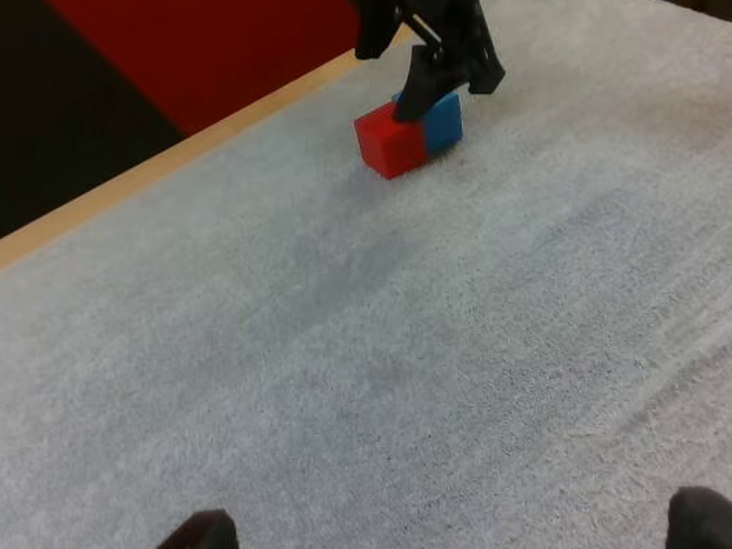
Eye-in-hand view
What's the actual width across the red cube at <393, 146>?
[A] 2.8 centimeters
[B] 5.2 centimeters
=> [B]
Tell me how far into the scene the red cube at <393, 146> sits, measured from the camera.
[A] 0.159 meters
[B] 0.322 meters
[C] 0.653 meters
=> [C]
